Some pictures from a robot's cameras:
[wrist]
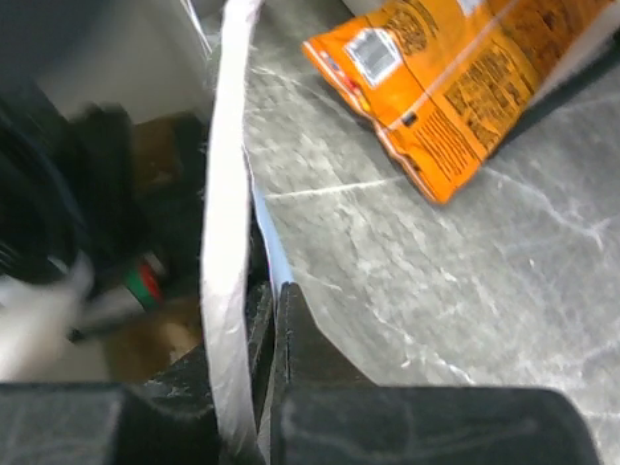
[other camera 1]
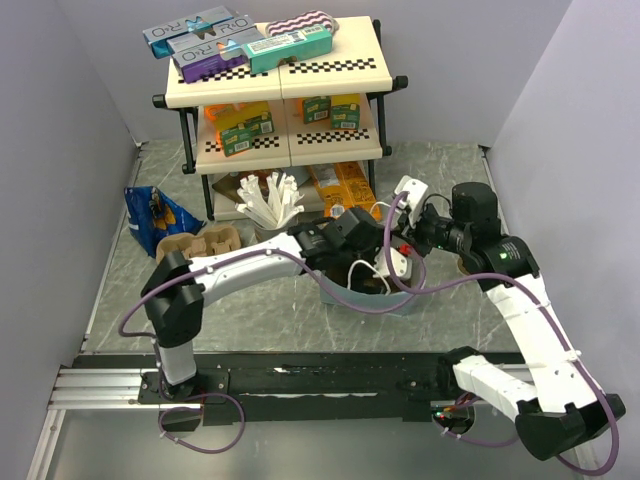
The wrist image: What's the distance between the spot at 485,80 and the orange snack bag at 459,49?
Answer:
1.4 in
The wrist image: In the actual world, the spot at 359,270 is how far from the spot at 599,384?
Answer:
9.8 in
